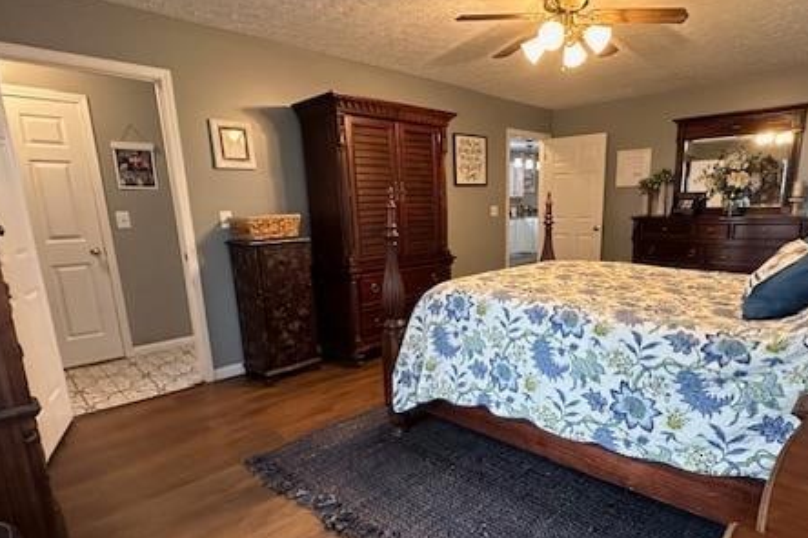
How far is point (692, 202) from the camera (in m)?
4.734
